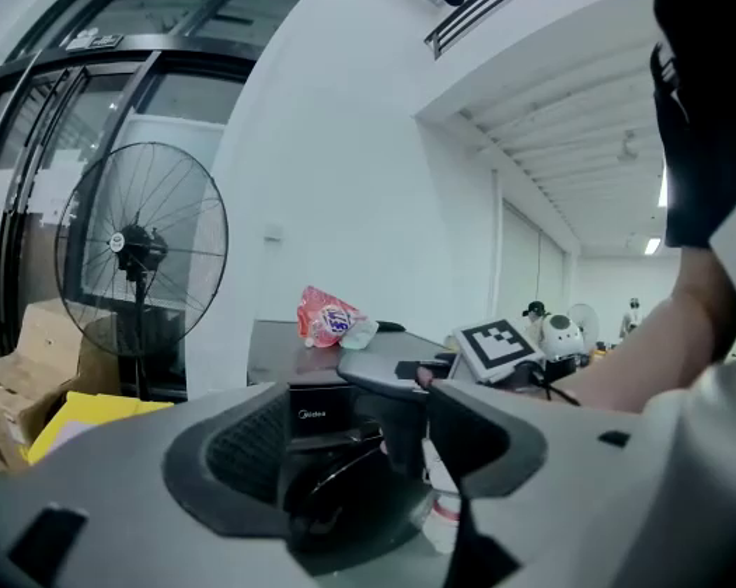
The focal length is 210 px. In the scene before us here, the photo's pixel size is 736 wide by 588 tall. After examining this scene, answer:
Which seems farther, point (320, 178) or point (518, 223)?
point (518, 223)

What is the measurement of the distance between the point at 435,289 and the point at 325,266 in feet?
2.784

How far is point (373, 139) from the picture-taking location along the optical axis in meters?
1.186

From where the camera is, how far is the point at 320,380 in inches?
14.74

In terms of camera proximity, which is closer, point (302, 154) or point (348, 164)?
point (302, 154)

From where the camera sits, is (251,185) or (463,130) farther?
(463,130)

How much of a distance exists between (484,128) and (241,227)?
7.320 ft

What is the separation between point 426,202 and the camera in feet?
4.730

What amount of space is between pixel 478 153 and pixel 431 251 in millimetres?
1228

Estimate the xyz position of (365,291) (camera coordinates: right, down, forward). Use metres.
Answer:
(-0.016, -0.012, 1.268)

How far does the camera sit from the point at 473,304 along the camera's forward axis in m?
1.800

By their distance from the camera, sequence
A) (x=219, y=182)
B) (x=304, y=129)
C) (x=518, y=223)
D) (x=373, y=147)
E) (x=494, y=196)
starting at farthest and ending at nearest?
(x=518, y=223) → (x=494, y=196) → (x=373, y=147) → (x=304, y=129) → (x=219, y=182)

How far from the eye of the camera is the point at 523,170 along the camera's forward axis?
199.2 centimetres

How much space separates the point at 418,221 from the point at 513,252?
176.8cm

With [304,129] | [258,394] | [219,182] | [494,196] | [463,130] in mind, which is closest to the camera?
[258,394]

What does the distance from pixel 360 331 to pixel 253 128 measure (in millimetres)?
1185

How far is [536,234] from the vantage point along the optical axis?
276.5 cm

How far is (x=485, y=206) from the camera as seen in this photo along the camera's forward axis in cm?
182.6

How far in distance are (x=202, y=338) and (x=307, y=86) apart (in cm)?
157.4

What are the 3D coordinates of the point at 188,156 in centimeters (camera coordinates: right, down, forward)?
(-63.3, -47.8, 51.3)

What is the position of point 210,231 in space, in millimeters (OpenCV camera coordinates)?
(-667, -257, 746)

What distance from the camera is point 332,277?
116.4 cm

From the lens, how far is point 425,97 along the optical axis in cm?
120.3
